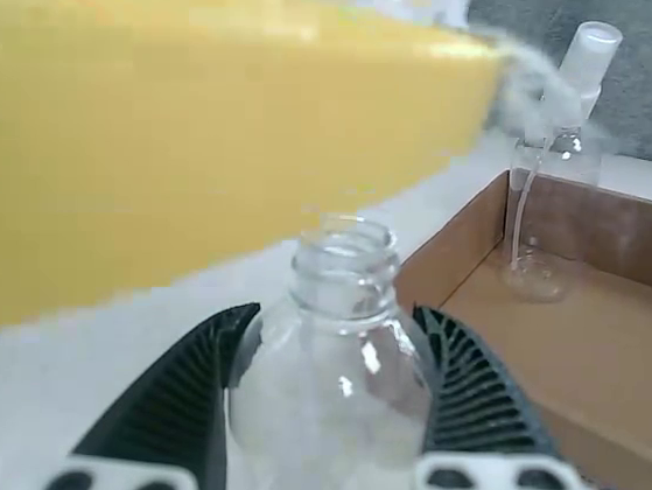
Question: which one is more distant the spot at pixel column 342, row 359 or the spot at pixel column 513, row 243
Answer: the spot at pixel column 513, row 243

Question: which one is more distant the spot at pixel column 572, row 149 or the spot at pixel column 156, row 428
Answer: the spot at pixel column 572, row 149

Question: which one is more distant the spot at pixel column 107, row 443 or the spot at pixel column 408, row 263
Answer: the spot at pixel column 408, row 263

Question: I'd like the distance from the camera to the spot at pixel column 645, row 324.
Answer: about 27.4 centimeters

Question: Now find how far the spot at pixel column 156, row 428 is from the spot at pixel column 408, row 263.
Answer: about 18.8 centimeters

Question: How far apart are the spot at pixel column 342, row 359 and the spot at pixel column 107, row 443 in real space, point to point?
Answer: about 4.2 centimeters

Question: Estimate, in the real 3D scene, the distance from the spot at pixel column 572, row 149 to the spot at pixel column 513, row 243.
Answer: about 7.1 centimeters

